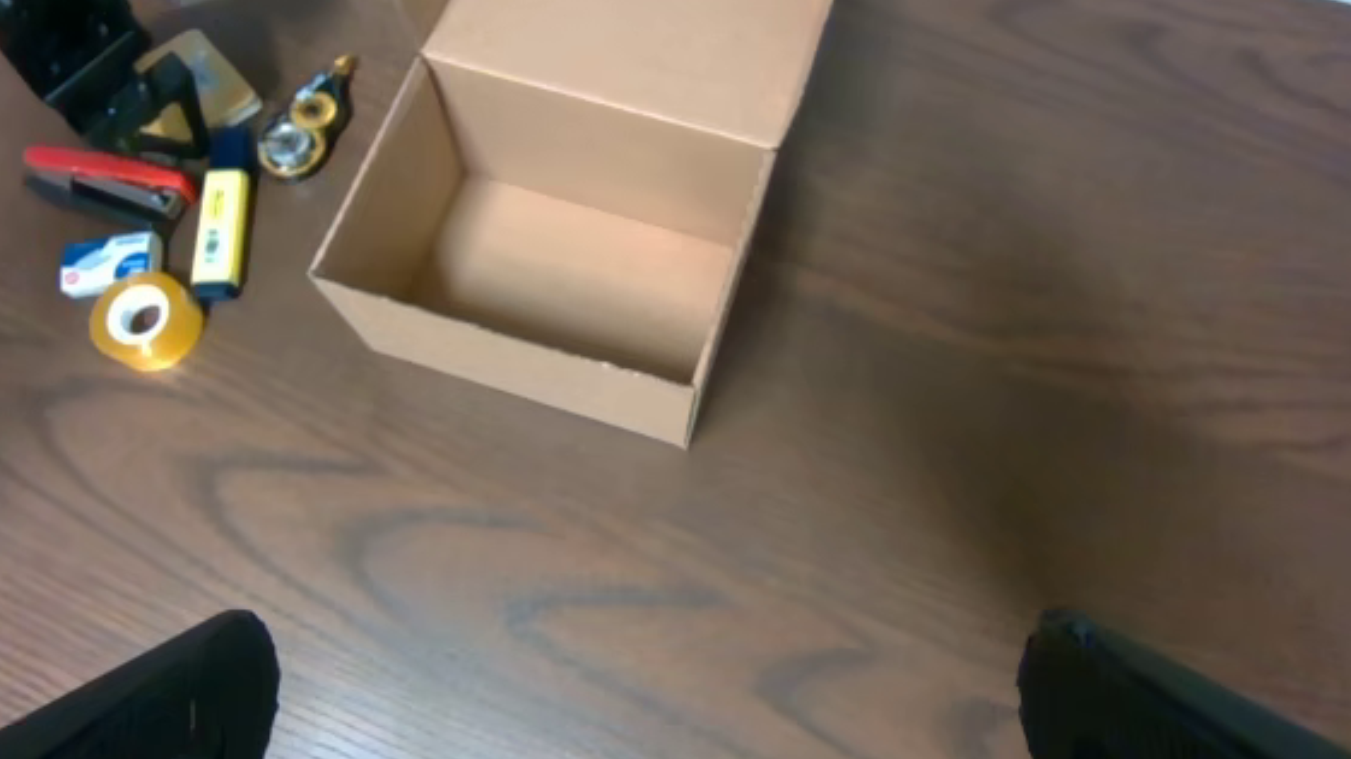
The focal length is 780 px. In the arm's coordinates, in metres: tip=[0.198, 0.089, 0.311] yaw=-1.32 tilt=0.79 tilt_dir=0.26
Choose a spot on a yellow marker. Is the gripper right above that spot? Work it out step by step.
Yellow marker: pixel (217, 275)
Going straight down, the gripper lands at: (646, 679)
Error right in the image ≈ -0.251 m
Error up in the image ≈ 0.219 m
Image right, in the arm's axes = (cos(yaw), sin(yaw)) = (cos(-1.32), sin(-1.32)) = (0.248, -0.969)
Image up, in the arm's axes = (-sin(yaw), cos(yaw)) = (0.969, 0.248)
Move = error right · image right + error up · image up = -0.251 · (0.248, -0.969) + 0.219 · (0.969, 0.248) = (0.150, 0.298) m
Target = tip + move = (0.198, 0.089) + (0.150, 0.298) = (0.348, 0.387) m
Length of the move = √(0.150² + 0.298²) = 0.334 m
Lined up (within 0.02 m)? 0.334 ≥ 0.02, so no
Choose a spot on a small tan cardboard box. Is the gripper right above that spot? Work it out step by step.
Small tan cardboard box: pixel (528, 266)
Going straight down, the gripper lands at: (646, 679)
Error right in the image ≈ -0.071 m
Error up in the image ≈ 0.233 m
Image right, in the arm's axes = (cos(yaw), sin(yaw)) = (cos(-1.32), sin(-1.32)) = (0.248, -0.969)
Image up, in the arm's axes = (-sin(yaw), cos(yaw)) = (0.969, 0.248)
Move = error right · image right + error up · image up = -0.071 · (0.248, -0.969) + 0.233 · (0.969, 0.248) = (0.208, 0.127) m
Target = tip + move = (0.198, 0.089) + (0.208, 0.127) = (0.406, 0.216) m
Length of the move = √(0.208² + 0.127²) = 0.244 m
Lined up (within 0.02 m)? 0.244 ≥ 0.02, so no
